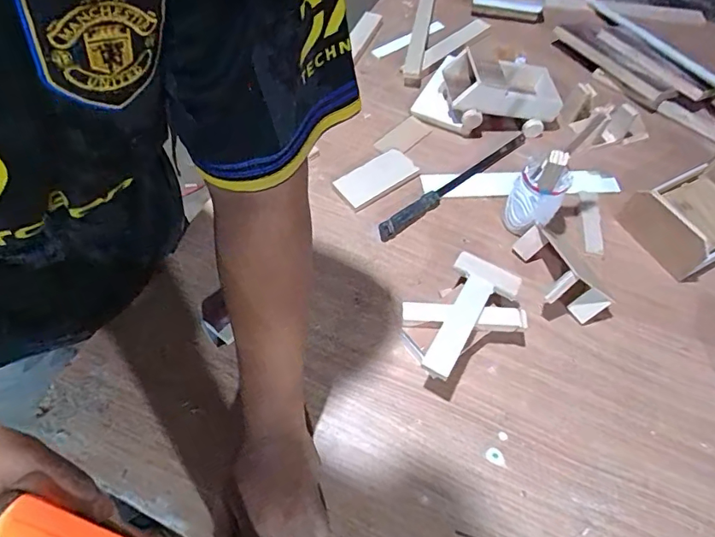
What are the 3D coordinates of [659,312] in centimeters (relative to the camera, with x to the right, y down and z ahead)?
(38.7, 5.7, 61.7)

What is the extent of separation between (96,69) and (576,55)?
839 millimetres

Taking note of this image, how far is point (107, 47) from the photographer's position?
0.215m

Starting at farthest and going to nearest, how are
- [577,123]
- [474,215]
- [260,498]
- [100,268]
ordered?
[577,123] > [474,215] > [100,268] > [260,498]

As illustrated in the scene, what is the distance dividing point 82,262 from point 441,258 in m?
0.413

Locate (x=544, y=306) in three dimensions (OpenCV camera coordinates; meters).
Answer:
(0.237, 0.048, 0.610)

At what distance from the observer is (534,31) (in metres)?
0.875

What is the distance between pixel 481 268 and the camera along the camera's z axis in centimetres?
56.4

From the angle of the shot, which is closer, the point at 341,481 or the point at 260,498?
the point at 260,498

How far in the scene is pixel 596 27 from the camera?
0.844 m

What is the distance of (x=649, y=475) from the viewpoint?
0.506 m

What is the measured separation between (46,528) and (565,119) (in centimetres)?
78.9

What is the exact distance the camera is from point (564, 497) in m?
0.494

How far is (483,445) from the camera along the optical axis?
1.689 ft

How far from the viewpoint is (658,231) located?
64.5 cm

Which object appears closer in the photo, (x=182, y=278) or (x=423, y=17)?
(x=182, y=278)

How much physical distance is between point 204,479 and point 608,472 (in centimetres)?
41.7

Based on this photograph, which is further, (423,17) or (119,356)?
(423,17)

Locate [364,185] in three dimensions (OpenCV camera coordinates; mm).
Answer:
(9, -119, 688)

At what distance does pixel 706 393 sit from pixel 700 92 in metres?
0.462

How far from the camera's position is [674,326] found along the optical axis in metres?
0.605

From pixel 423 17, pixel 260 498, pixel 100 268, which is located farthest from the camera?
pixel 423 17

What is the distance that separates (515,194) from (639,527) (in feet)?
1.260
